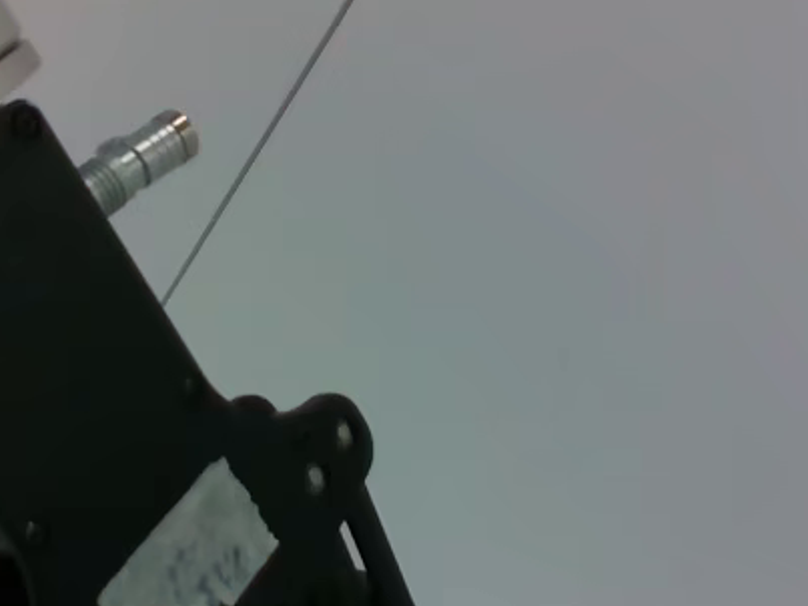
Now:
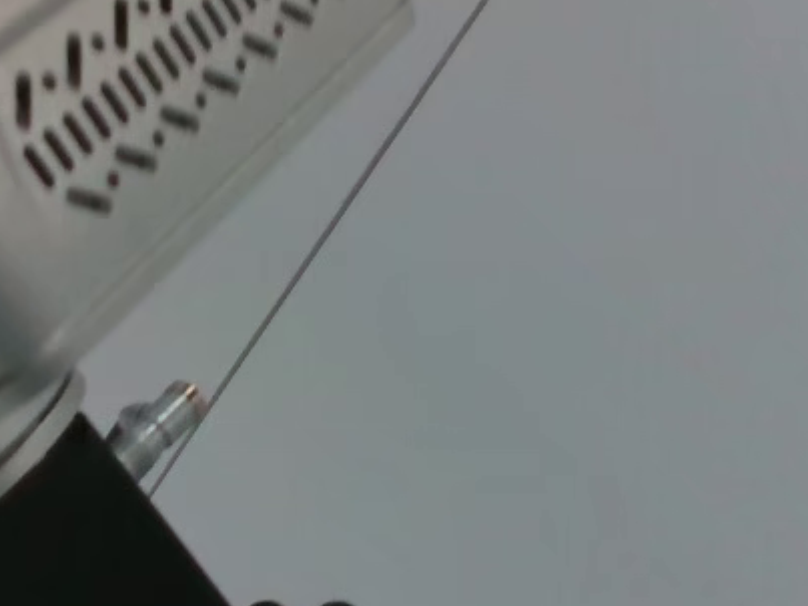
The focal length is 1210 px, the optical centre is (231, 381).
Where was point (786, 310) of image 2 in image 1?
out of view
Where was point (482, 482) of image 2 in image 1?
[485, 318]
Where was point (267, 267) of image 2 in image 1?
[257, 107]
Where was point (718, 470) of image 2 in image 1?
[735, 289]
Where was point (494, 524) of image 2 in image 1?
[498, 361]
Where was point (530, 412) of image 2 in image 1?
[536, 242]
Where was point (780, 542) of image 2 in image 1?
[800, 360]
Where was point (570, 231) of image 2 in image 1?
[578, 47]
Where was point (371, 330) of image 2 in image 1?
[368, 166]
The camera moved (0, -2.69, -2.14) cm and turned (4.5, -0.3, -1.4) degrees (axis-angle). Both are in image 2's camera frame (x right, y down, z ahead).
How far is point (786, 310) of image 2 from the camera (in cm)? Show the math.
In image 1: out of view, so can't triangulate
Estimated depth ≈ 43.7 cm
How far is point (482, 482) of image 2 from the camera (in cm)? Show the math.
In image 1: (485, 318)
Lens distortion: small
With the camera's turn undone = (485, 318) rotated by (-4.5, 0.3, 1.4) degrees = (492, 419)
Disparity in y = 419 - 482 = -63 px
Pixels from centre = 419 - 381 = 38 px
Depth = (focal length * move down - pixels from centre * move ahead) / disparity = (1210 * (-2.69) - 38 * (-2.14)) / (-63) = (-3254.9 - (-81.32)) / (-63) = -3173.58 / (-63) = 50.4 cm
